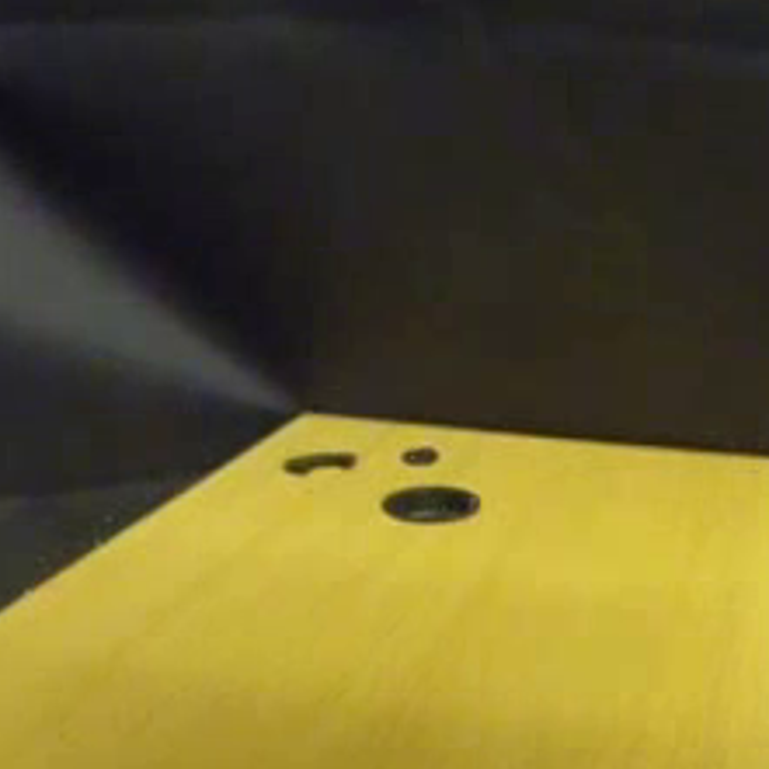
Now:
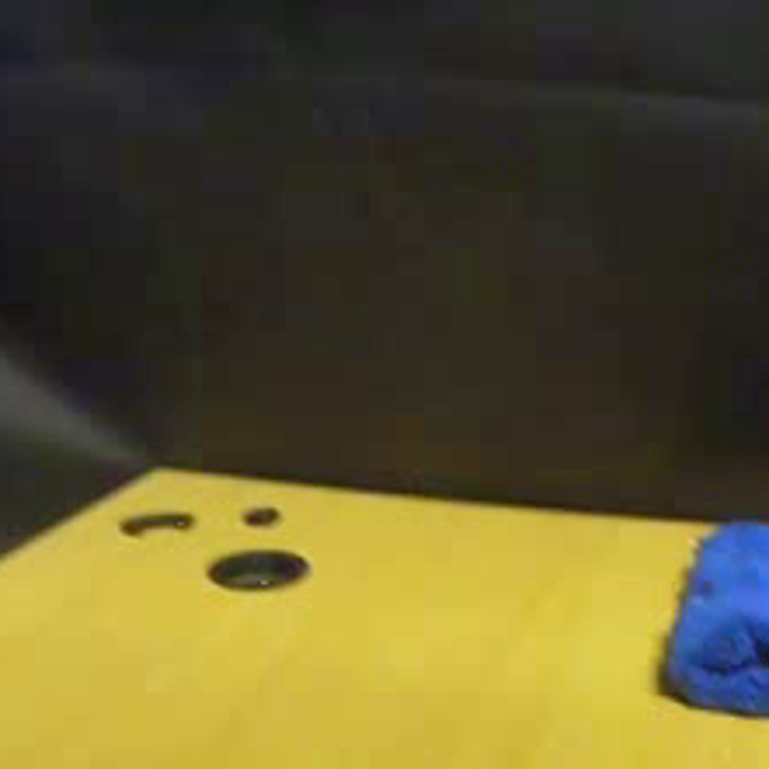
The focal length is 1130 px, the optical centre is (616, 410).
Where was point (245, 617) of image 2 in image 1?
[427, 549]
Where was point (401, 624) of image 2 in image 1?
[581, 552]
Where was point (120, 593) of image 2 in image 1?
[296, 529]
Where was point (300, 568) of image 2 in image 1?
[471, 503]
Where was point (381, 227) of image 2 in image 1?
[557, 180]
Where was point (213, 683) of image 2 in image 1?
[411, 610]
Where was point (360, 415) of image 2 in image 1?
[524, 360]
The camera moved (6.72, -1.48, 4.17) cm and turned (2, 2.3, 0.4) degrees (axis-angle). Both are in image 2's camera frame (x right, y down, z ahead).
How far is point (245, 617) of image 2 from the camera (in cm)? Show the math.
Same point in image 1: (427, 549)
Lens distortion: too large to triangulate
Depth ≈ 54.6 cm
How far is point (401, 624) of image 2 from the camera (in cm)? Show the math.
Same point in image 1: (581, 552)
Lens distortion: too large to triangulate
Depth ≈ 55.4 cm
